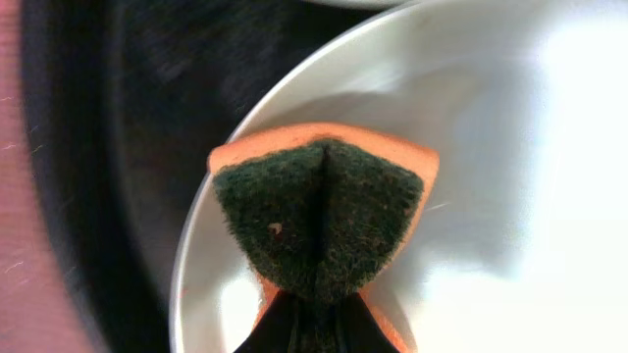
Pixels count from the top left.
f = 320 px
what is distance of the point at column 248, row 151 to the camera
(A) 40 mm
(B) 19 mm
(C) 84 mm
(D) 9 mm
Answer: C
What's the spatial distance between the point at column 407, row 144 and the point at column 424, row 318?
(A) 58 mm
(B) 30 mm
(C) 109 mm
Answer: A
Between the point at column 3, row 268 and the point at column 326, row 113, which is nearer the lens?
(A) the point at column 326, row 113
(B) the point at column 3, row 268
Answer: A
Please report the distance between the lens and the folded orange-and-green sponge at column 319, row 221.
(A) 138 mm
(B) 84 mm
Answer: B
What distance is the point at column 498, row 260 from the camera at?
(A) 160 mm
(B) 97 mm
Answer: B
Please tell me the depth of the point at column 424, row 318 as seen from the camera.
(A) 210 mm
(B) 103 mm
Answer: B
